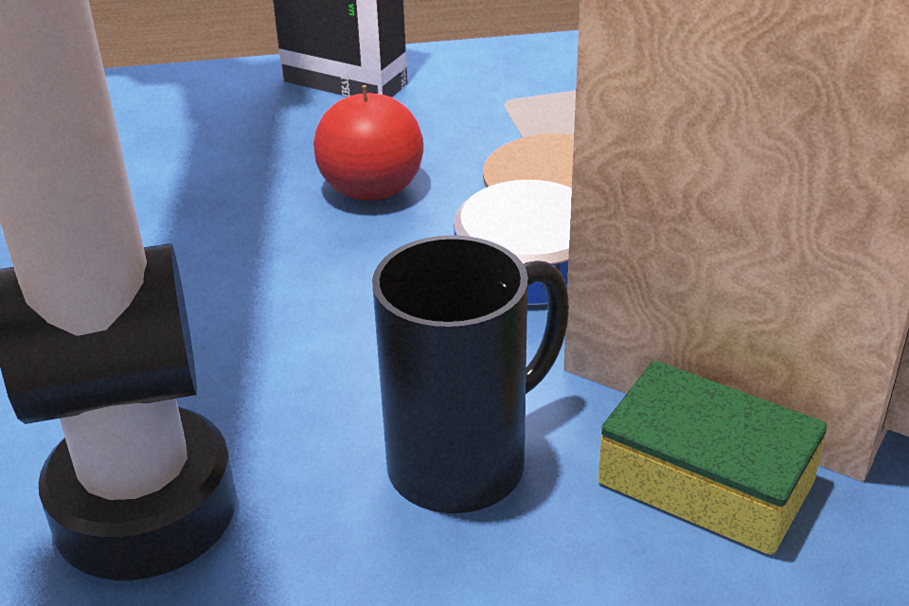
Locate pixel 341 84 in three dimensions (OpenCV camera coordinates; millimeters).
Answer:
(-82, -158, 858)

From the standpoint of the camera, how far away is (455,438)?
0.506m

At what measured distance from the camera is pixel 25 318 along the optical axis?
17.34 inches

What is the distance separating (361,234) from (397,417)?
0.226 m

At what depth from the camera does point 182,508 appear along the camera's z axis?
0.495 meters

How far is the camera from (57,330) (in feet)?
1.449

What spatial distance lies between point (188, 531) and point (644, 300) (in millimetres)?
231

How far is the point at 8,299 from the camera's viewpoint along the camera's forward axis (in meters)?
0.444

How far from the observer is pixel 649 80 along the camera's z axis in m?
0.493

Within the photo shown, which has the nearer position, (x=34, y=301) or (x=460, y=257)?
(x=34, y=301)

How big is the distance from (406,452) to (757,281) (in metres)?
0.171

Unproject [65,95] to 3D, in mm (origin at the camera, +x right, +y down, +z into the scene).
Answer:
(-127, -68, 386)

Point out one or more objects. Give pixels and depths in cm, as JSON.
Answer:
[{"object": "mug", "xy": [459, 366], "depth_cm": 48.2}]

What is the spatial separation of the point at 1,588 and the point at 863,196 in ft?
1.289

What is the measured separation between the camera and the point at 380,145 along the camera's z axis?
706 millimetres

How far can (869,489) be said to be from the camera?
0.540 meters

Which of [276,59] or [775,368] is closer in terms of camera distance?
[775,368]

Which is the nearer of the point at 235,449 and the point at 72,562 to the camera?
the point at 72,562
